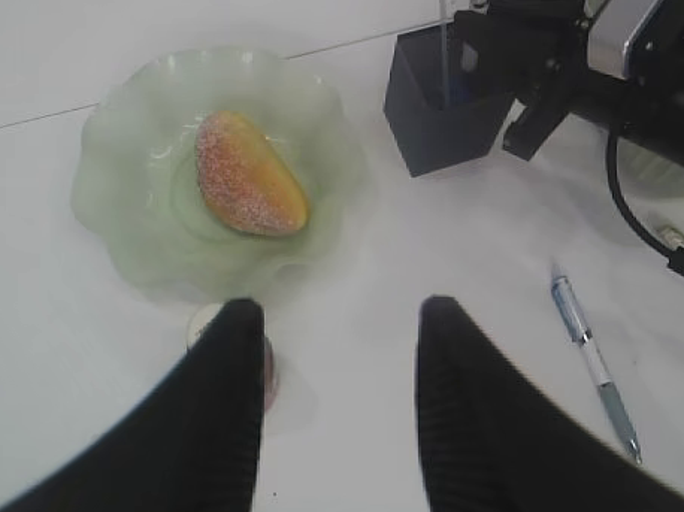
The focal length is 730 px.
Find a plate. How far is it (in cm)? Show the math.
Position in the image: (138, 197)
Opposite edges: (82, 149), (352, 194)
Span in pixels = √((352 − 82)² + (194 − 149)²) = 274 px
Actual span ≈ 21.0 cm
Depth = focal length × actual span / span in pixels = 730 × 21.0 / 274 = 55.9 cm
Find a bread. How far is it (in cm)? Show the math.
Position in the image: (251, 190)
Opposite edges: (202, 124), (282, 234)
Span in pixels = √((282 − 202)² + (234 − 124)²) = 136 px
Actual span ≈ 10.6 cm
Depth = focal length × actual span / span in pixels = 730 × 10.6 / 136 = 56.9 cm
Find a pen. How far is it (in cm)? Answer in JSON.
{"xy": [562, 294], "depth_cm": 56.6}
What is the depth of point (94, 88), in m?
0.654
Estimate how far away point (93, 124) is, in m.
0.575
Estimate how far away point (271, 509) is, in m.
0.502
